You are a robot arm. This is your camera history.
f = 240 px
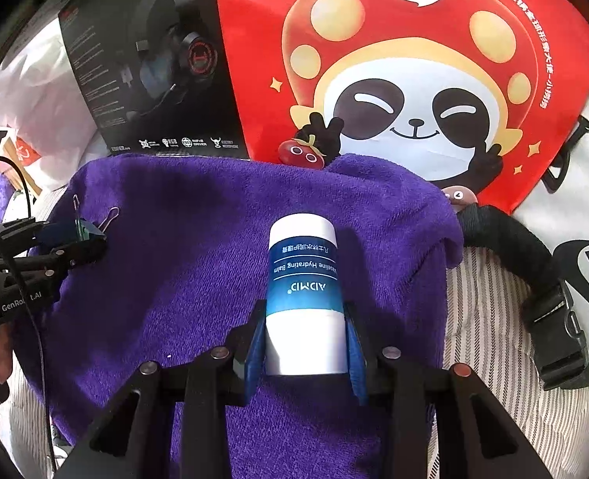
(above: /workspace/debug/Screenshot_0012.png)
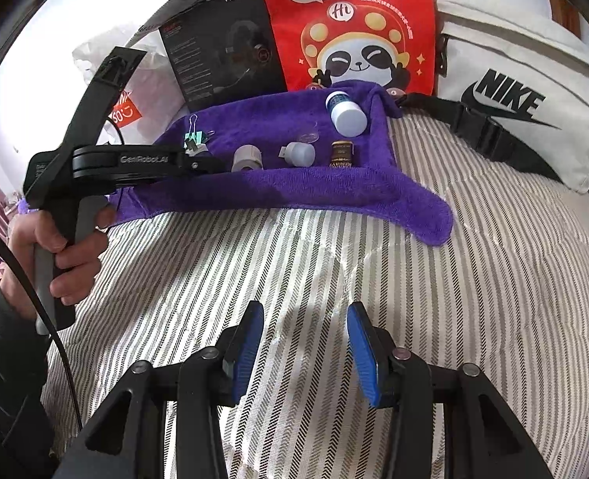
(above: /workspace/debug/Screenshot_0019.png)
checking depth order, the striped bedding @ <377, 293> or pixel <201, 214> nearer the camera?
The striped bedding @ <377, 293>
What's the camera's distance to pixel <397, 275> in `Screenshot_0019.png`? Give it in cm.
14.0 cm
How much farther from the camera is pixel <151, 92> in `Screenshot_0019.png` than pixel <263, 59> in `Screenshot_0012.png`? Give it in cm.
22.0 cm
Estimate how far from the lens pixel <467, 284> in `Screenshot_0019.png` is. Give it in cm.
12.2 cm
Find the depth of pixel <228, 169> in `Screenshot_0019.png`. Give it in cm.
25.4 cm
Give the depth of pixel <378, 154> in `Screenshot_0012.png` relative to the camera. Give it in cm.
13.4 cm
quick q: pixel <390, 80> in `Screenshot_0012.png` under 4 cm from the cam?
No
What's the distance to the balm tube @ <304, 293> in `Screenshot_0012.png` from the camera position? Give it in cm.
9.5 cm
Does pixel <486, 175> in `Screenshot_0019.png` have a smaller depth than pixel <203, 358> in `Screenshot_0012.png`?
No
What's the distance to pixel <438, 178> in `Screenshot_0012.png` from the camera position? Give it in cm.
13.5 cm
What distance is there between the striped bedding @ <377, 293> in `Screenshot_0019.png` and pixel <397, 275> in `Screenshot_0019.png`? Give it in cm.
1.8 cm
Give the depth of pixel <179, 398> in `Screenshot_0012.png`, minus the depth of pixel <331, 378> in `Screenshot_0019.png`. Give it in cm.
-4.8 cm
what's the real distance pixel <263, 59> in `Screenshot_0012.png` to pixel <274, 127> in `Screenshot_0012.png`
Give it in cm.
4.8 cm
